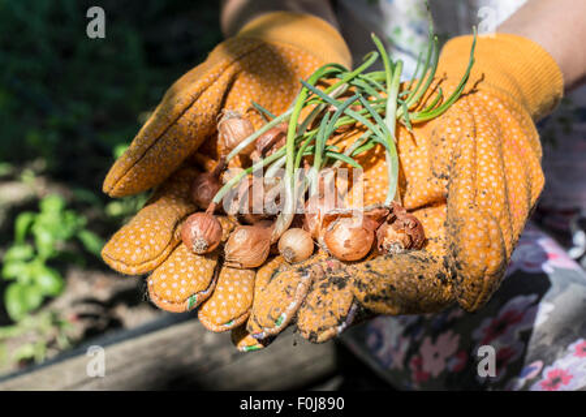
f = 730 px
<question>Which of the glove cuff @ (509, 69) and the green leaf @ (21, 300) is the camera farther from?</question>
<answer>the green leaf</answer>
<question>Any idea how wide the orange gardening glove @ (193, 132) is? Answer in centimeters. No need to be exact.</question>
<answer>approx. 10 cm</answer>
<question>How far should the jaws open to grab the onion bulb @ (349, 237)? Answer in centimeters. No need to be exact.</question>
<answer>approx. 3 cm</answer>
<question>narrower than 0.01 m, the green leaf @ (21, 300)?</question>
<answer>no</answer>
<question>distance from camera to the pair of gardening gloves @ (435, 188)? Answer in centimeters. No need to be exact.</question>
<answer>approx. 38 cm</answer>
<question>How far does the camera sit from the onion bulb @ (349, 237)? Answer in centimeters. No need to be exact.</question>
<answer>approx. 36 cm</answer>
